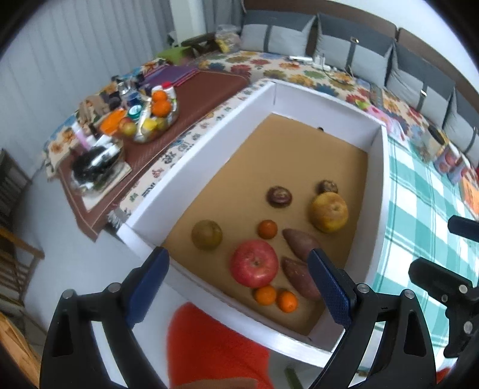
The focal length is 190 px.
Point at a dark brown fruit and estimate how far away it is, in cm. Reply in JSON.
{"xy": [278, 196], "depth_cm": 31.3}
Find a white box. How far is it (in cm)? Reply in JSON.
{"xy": [153, 219], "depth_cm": 25.4}
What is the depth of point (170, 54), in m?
1.023
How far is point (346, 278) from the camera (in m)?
0.074
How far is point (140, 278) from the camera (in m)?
0.073
